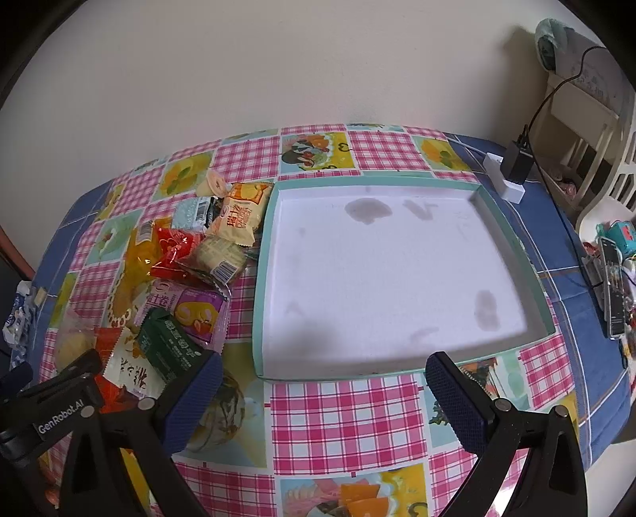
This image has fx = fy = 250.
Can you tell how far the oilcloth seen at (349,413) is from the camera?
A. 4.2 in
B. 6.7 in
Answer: B.
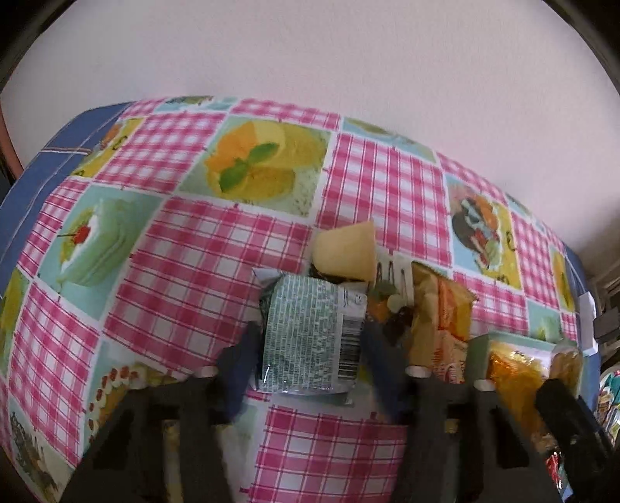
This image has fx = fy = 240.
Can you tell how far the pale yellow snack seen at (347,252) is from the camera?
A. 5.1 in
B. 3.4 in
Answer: A.
